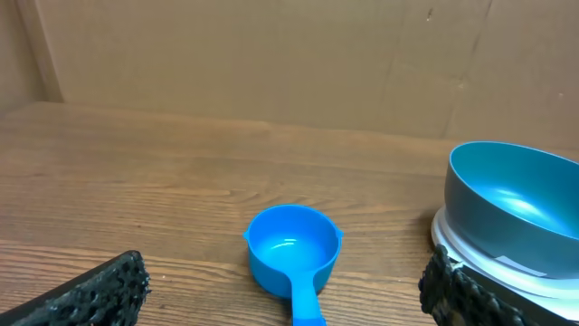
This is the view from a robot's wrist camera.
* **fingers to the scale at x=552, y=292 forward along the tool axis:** 11.0 cm
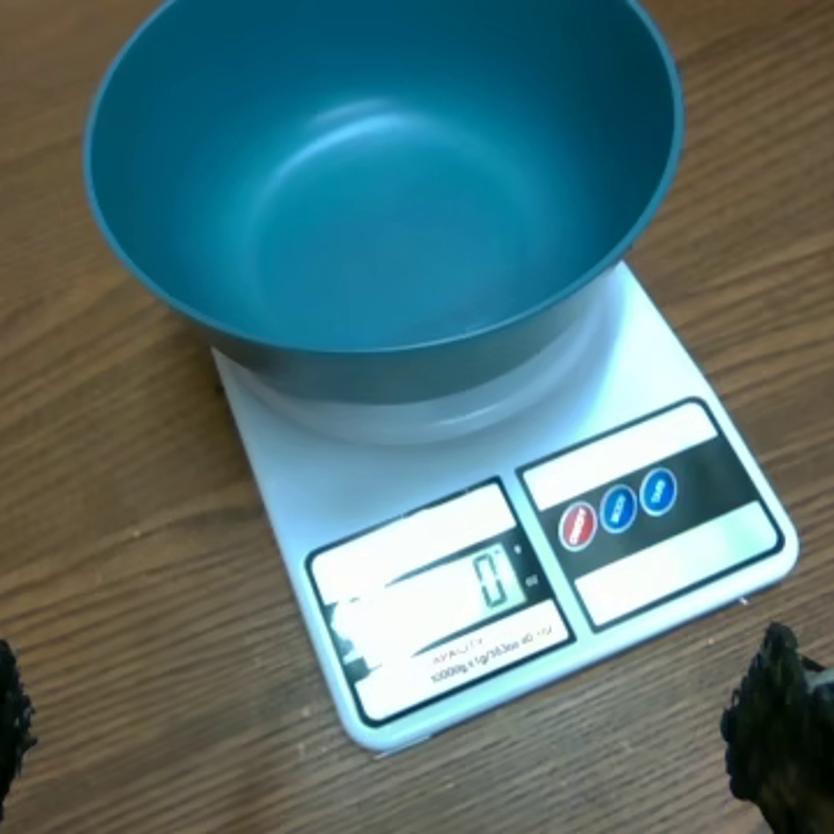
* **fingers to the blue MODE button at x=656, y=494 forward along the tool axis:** 13.3 cm
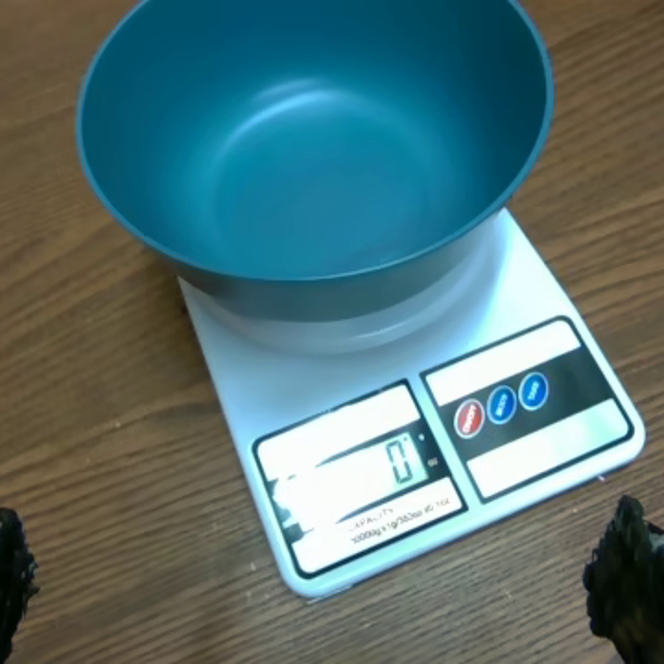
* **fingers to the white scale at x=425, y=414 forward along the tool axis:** 12.8 cm
